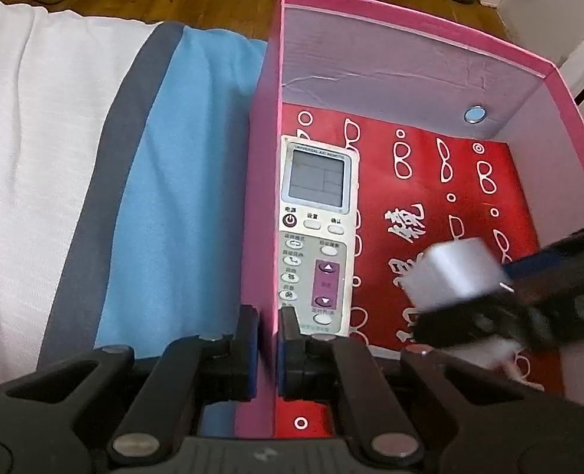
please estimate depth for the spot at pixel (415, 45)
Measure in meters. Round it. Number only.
0.25
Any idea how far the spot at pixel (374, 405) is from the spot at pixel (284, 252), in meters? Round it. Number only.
0.16
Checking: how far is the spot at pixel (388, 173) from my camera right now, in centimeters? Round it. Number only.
28
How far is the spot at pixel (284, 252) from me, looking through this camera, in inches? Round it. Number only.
9
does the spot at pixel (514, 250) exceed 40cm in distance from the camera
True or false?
false
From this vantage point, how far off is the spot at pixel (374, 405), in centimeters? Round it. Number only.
7
